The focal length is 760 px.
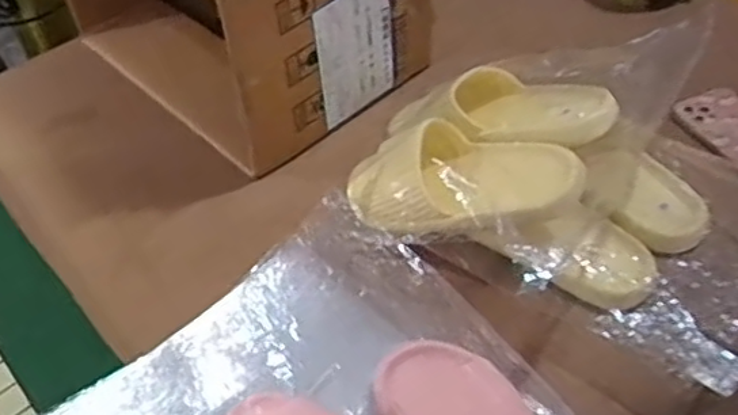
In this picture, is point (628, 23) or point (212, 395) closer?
point (212, 395)

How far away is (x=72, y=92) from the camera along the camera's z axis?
0.924 m

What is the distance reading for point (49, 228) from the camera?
785 mm

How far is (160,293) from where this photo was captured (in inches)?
28.89

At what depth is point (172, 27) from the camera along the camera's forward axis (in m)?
0.943

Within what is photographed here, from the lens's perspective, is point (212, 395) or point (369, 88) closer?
point (212, 395)

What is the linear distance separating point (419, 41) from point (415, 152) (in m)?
0.242

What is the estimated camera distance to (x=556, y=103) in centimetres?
74.7

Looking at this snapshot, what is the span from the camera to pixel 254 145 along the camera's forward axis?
2.604 feet

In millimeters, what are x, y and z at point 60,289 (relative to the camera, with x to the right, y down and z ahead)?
(-297, 79, 731)

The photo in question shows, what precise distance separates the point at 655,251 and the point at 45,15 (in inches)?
35.51

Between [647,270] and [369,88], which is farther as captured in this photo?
[369,88]

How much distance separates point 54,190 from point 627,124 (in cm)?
61.2

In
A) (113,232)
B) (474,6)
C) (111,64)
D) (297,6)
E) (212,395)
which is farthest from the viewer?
(474,6)

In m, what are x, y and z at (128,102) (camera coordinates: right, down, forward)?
(-0.284, -0.124, 0.893)

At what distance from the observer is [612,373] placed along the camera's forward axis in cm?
64.1

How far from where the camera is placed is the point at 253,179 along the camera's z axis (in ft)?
2.687

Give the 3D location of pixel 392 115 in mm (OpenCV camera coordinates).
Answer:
(27, -104, 861)

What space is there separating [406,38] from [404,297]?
13.07 inches

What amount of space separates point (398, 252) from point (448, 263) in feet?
0.183

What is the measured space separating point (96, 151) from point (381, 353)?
42.8 cm

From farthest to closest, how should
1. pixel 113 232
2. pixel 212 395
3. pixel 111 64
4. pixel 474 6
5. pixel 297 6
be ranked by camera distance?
pixel 474 6 → pixel 111 64 → pixel 113 232 → pixel 297 6 → pixel 212 395

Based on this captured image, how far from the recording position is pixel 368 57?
823 mm
